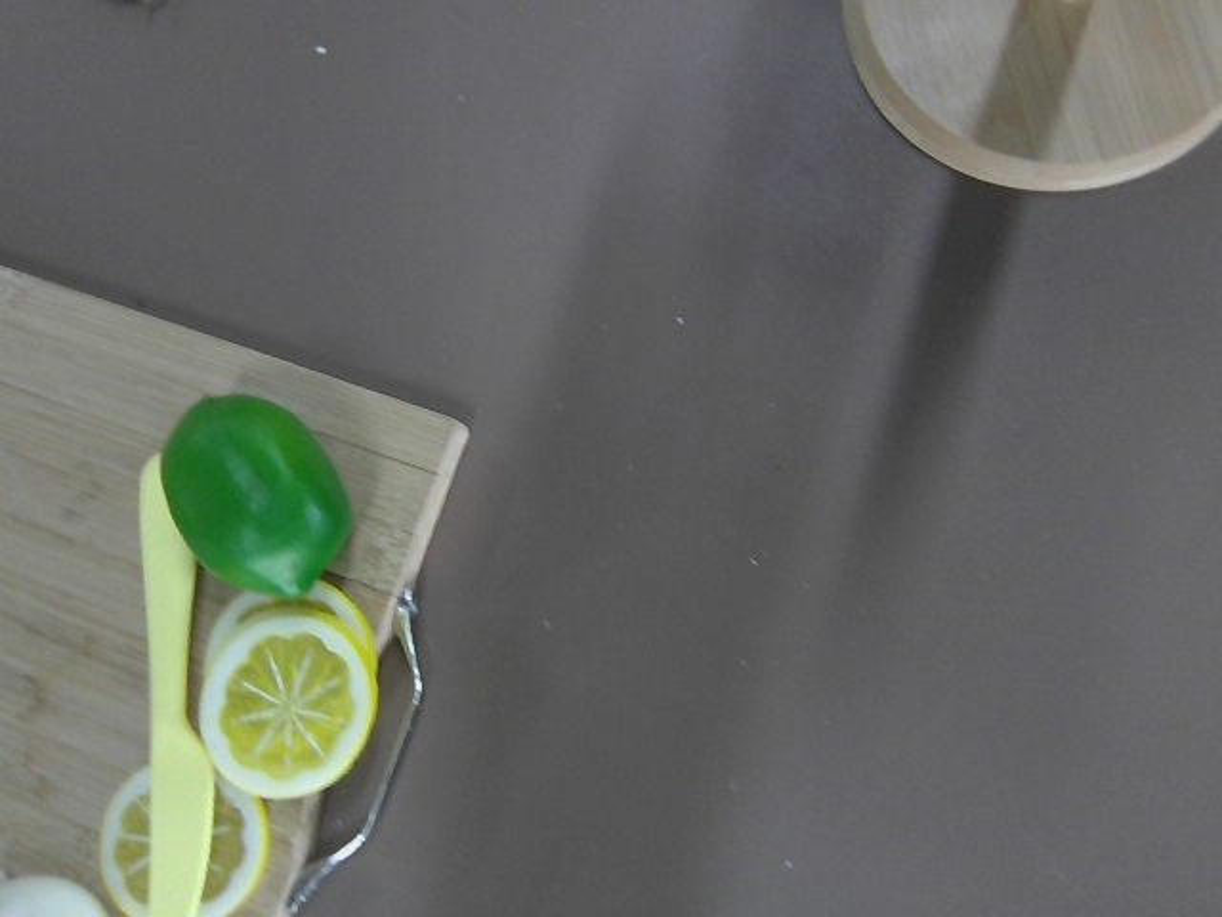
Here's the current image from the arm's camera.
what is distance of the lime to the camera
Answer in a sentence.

The picture puts the lime at a depth of 269 mm.

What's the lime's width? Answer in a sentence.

Side to side, the width of the lime is about 65 mm.

